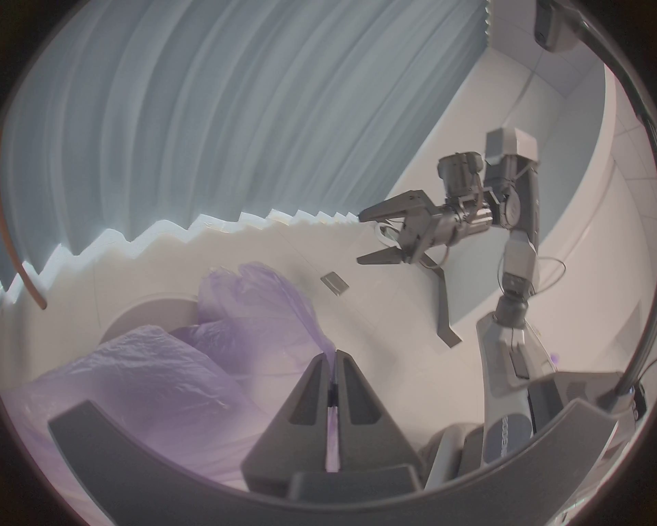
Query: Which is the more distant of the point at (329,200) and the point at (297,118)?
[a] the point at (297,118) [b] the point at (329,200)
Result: b
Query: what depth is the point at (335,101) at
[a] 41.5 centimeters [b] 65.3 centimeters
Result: b
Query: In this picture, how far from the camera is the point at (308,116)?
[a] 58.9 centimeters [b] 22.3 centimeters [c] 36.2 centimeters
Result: a
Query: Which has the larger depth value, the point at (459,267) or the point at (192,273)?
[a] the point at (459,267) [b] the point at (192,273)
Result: a
